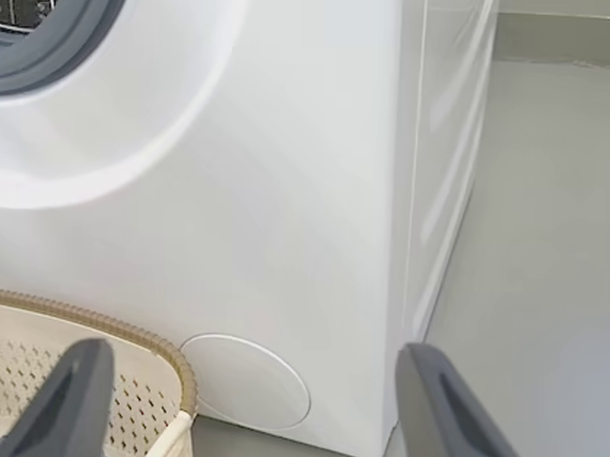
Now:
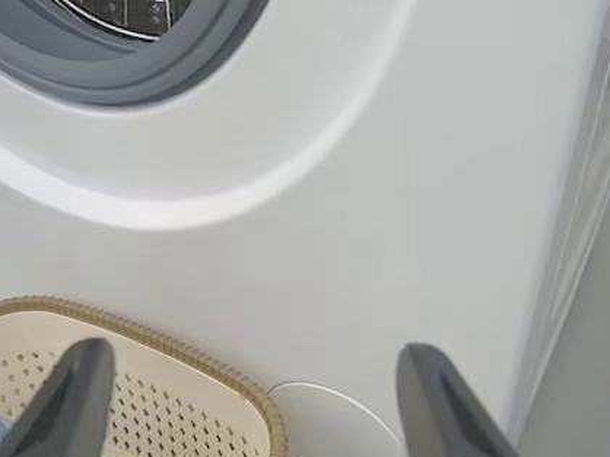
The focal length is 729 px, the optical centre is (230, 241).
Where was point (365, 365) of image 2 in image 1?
[261, 313]
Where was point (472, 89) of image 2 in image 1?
[307, 49]
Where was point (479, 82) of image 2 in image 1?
[312, 42]
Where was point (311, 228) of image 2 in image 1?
[193, 189]
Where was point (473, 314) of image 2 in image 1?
[339, 249]
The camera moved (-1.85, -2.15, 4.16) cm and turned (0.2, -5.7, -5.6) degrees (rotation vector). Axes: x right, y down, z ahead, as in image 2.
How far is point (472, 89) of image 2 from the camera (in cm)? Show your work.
Match in image 1: (307, 49)
Lens distortion: small
With the camera's turn undone = (307, 49) rotated by (-0.2, 5.7, 5.6) degrees = (400, 61)
Parallax in x = 400 − 472 = -72 px
Pixels from centre = 400 − 230 = 170 px
Depth = (focal length × move right − pixels from centre × move ahead) ÷ parallax = (729 × (-1.85) − 170 × 4.16) ÷ (-72) = (-1348.65 − 707.2) ÷ (-72) = -2055.85 ÷ (-72) = 28.6 cm
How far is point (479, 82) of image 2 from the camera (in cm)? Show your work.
Match in image 1: (312, 42)
Lens distortion: small
With the camera's turn undone = (312, 42) rotated by (-0.2, 5.7, 5.6) degrees = (406, 54)
Parallax in x = 406 − 479 = -73 px
Pixels from centre = 406 − 230 = 176 px
Depth = (focal length × move right − pixels from centre × move ahead) ÷ parallax = (729 × (-1.85) − 176 × 4.16) ÷ (-73) = (-1348.65 − 732.16) ÷ (-73) = -2080.81 ÷ (-73) = 28.5 cm
